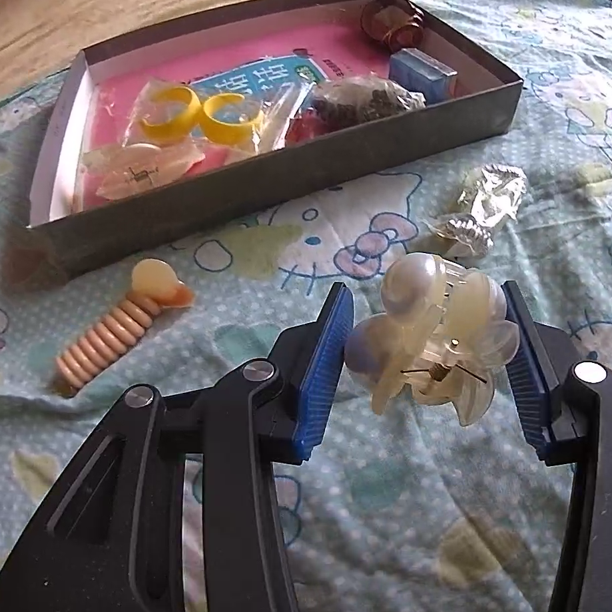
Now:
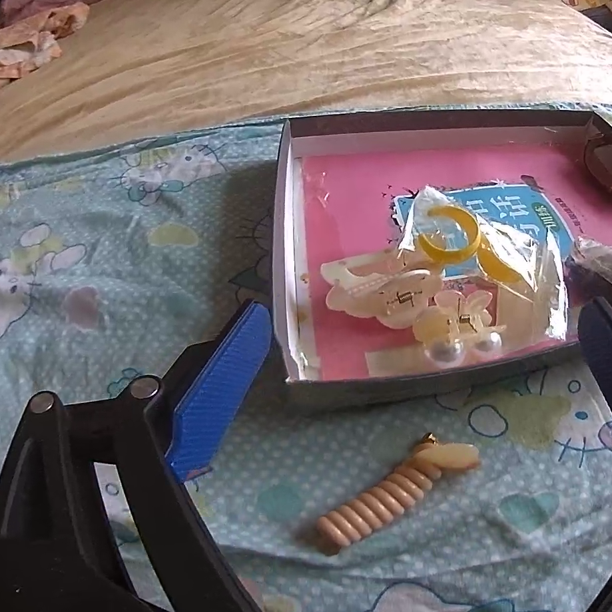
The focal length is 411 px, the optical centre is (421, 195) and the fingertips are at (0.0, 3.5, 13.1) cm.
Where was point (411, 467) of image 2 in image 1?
[127, 300]
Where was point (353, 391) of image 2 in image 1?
[79, 231]
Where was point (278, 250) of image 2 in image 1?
[49, 143]
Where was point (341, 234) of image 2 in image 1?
[117, 129]
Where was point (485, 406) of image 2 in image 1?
[210, 241]
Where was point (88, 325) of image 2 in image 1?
out of view
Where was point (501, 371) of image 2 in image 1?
[219, 198]
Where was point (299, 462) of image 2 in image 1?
[59, 319]
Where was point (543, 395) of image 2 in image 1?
[272, 225]
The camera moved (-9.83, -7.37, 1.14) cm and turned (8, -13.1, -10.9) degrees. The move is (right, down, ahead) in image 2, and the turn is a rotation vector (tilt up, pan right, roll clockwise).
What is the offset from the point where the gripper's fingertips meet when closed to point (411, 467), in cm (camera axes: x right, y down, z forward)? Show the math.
In image 1: (127, 300)
Lens distortion: too large to triangulate
Estimated depth ~ 15.0 cm
Right of the camera ~ -0.4 cm
Down from the camera ~ 11.8 cm
Offset = (right, down, depth) - fingertips = (-0.4, 11.8, 15.0) - (0.0, 3.5, 13.1) = (-0.4, 8.3, 1.9) cm
Would the fingertips close on that exact spot? no
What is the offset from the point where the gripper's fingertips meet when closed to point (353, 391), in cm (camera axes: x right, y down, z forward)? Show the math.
In image 1: (79, 231)
Lens distortion: too large to triangulate
Estimated depth ~ 16.3 cm
Right of the camera ~ -2.9 cm
Down from the camera ~ 8.5 cm
Offset = (right, down, depth) - fingertips = (-2.9, 8.5, 16.3) - (0.0, 3.5, 13.1) = (-2.9, 5.0, 3.2) cm
Would the fingertips close on that exact spot? no
